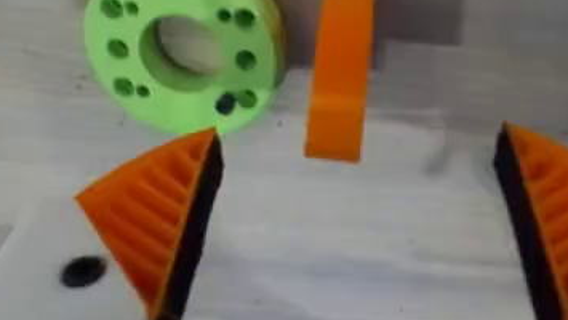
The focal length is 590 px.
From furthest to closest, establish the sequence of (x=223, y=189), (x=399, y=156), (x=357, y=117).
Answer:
(x=223, y=189) → (x=399, y=156) → (x=357, y=117)

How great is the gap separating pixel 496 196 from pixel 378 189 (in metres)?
0.064

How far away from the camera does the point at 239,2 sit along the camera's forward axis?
0.245 metres

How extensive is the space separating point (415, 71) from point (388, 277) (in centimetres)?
13.8

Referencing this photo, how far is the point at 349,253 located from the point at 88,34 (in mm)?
184

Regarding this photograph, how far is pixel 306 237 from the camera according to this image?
344 millimetres

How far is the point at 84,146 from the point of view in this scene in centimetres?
32.9

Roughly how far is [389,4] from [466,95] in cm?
6.0

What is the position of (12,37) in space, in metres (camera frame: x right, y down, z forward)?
(-0.131, -0.060, 0.297)

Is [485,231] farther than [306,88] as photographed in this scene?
Yes

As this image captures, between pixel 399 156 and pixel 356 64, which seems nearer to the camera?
pixel 356 64

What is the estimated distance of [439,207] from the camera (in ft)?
1.039

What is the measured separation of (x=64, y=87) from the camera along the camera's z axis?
0.309 m

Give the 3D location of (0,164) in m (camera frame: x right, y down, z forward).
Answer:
(-0.156, 0.001, 0.345)

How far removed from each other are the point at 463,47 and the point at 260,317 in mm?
222

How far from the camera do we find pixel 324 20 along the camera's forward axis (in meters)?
0.214

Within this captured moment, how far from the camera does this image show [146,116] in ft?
0.941

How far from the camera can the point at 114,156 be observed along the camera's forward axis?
32.9cm

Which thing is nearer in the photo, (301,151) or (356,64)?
(356,64)

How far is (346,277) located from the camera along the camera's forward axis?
0.357 metres

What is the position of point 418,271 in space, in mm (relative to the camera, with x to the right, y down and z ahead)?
(80, 66, 346)

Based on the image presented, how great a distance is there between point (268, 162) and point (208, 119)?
0.161 ft

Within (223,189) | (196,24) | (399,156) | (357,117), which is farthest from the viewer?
(223,189)
